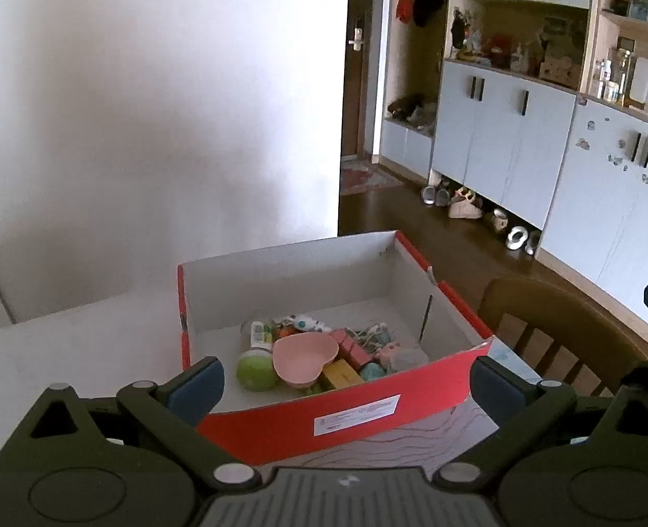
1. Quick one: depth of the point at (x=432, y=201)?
241.4 cm, roughly.
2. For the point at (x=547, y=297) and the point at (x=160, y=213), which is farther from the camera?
The point at (x=160, y=213) is deeper.
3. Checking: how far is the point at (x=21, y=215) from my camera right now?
I'd say 85.3 cm.
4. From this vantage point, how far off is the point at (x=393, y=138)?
I'd say 273.2 cm.
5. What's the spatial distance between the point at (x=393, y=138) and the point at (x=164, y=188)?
About 207.0 cm.
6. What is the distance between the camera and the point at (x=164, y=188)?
105.3 cm or so.
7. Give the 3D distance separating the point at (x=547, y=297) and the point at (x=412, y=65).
About 264.5 cm apart.
